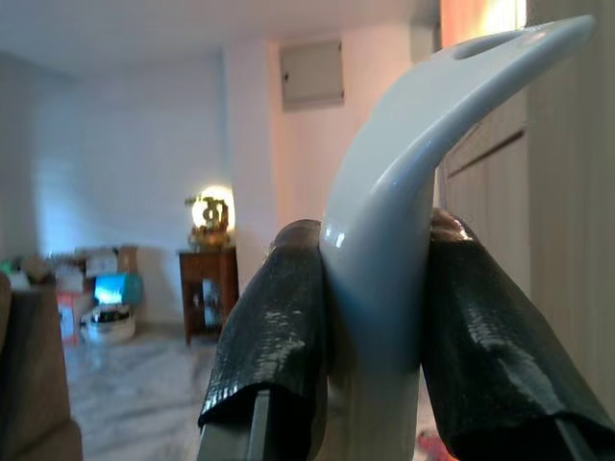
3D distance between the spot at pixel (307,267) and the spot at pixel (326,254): 0.4 cm
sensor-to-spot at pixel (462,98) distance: 5.9 cm
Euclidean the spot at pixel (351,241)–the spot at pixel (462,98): 2.8 cm
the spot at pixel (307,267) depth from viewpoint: 7.1 cm
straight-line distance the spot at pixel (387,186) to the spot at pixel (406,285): 1.8 cm
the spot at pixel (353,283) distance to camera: 6.8 cm
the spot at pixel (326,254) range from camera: 7.2 cm
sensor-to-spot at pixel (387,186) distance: 6.2 cm
